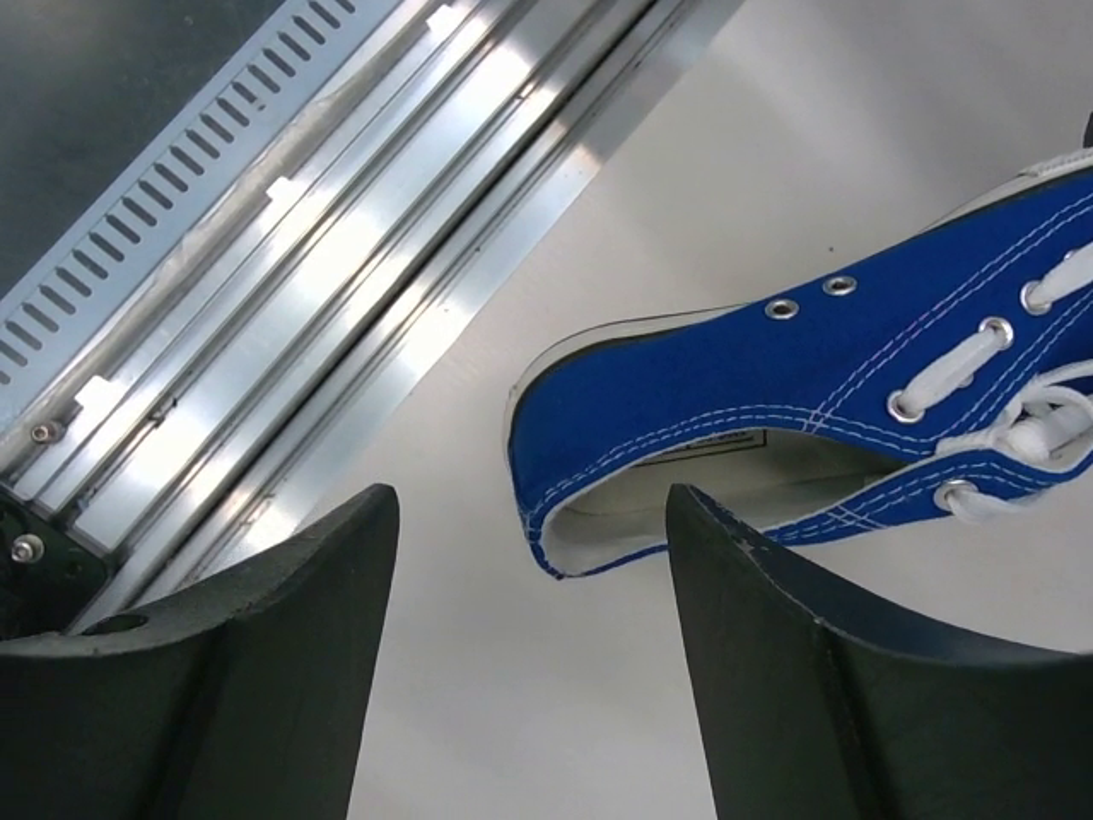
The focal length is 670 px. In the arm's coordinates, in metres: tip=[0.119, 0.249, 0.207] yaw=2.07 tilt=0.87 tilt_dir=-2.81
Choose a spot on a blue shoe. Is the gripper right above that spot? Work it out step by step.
Blue shoe: at (905, 388)
Spot straight below the gripper: (457, 446)
Gap right in the picture ≈ 0.098 m
Gap up in the picture ≈ 0.027 m
Picture right, in the arm's axes = (cos(yaw), sin(yaw)) = (cos(2.07), sin(2.07)) = (-0.479, 0.878)
Picture up, in the arm's axes = (-sin(yaw), cos(yaw)) = (-0.878, -0.479)
Move = gap right × picture right + gap up × picture up = 0.098 × (-0.479, 0.878) + 0.027 × (-0.878, -0.479) = (-0.071, 0.073) m
Goal = tip + move = (0.119, 0.249) + (-0.071, 0.073) = (0.048, 0.322) m
Distance to move = √((-0.071)² + 0.073²) = 0.102 m
Lined up (within 0.02 m)? 0.102 ≥ 0.02, so no
